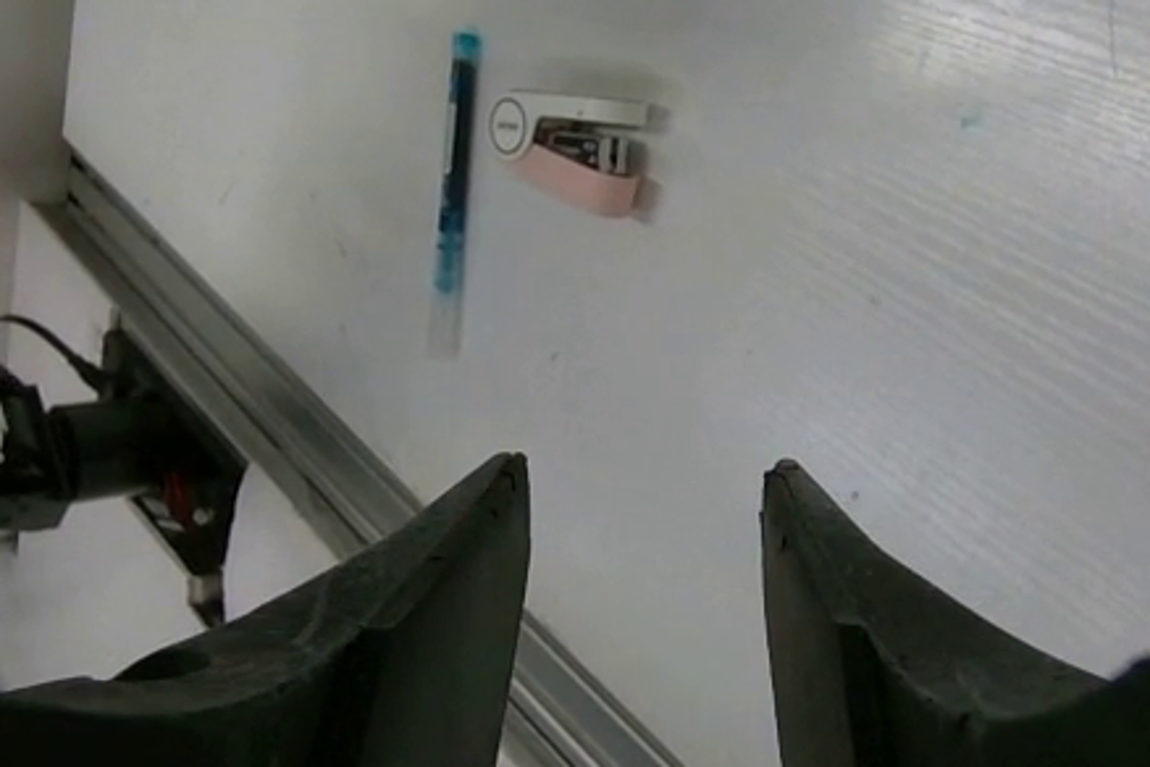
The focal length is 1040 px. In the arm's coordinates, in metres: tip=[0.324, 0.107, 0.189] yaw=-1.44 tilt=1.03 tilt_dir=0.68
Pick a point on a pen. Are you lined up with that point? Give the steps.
Pen: at (463, 72)
Spot straight below the gripper: (1084, 391)
Error right in the image ~ -0.262 m
Error up in the image ~ 0.119 m
Image right, in the arm's axes = (cos(yaw), sin(yaw)) = (cos(-1.44), sin(-1.44)) = (0.130, -0.991)
Image up, in the arm's axes = (-sin(yaw), cos(yaw)) = (0.991, 0.130)
Move = error right * image right + error up * image up = -0.262 * (0.130, -0.991) + 0.119 * (0.991, 0.130) = (0.084, 0.275) m
Goal = tip + move = (0.324, 0.107) + (0.084, 0.275) = (0.408, 0.382) m
Distance to move = sqrt(0.084**2 + 0.275**2) = 0.288 m
Lined up (within 0.02 m)? 0.288 >= 0.02, so no
